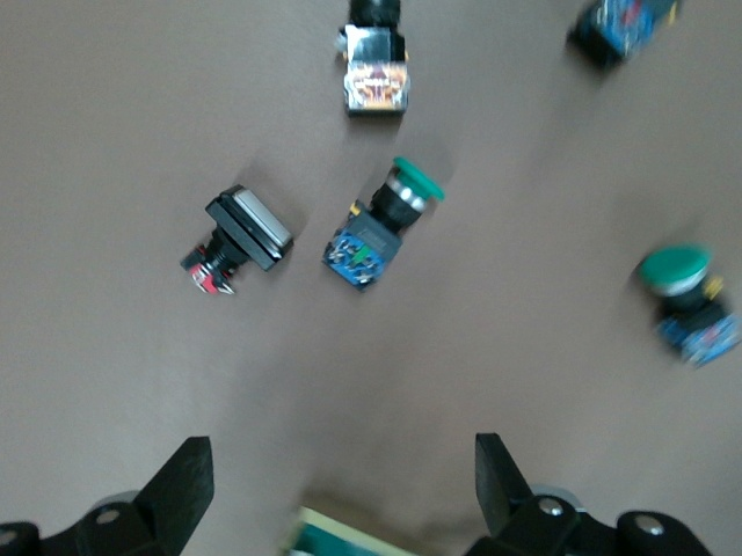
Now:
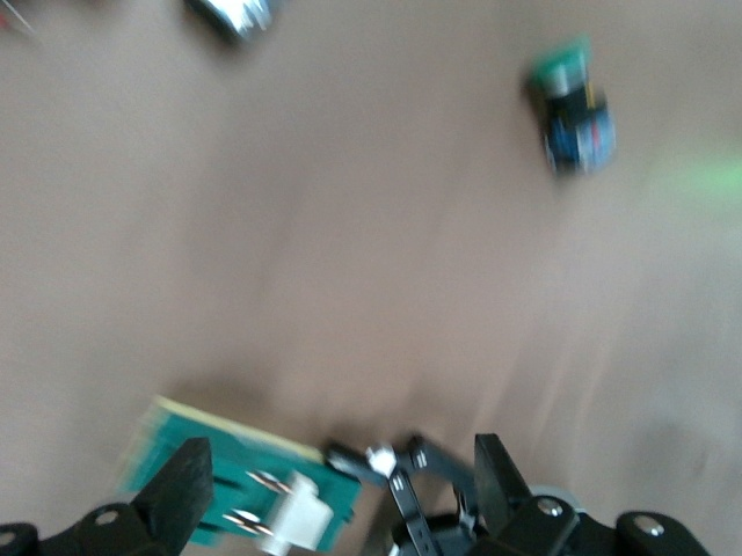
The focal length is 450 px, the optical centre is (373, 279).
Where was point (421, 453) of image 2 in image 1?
out of view
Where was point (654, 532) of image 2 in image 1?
on the gripper
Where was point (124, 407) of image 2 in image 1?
[281, 509]
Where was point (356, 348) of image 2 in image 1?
[448, 486]
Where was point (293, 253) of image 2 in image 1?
[401, 419]
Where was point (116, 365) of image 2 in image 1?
[277, 484]
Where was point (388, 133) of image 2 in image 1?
[487, 329]
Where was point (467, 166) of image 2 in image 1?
[564, 349]
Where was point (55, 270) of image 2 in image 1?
[244, 427]
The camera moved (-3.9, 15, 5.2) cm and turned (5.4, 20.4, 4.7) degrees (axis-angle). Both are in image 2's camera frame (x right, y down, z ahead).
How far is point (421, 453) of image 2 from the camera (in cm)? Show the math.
Match in image 1: out of view, so can't triangulate
Estimated depth ≈ 26.4 cm
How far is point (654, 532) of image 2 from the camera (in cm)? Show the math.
Match in image 1: it moves with the camera, so can't triangulate
Estimated depth ≈ 9.2 cm
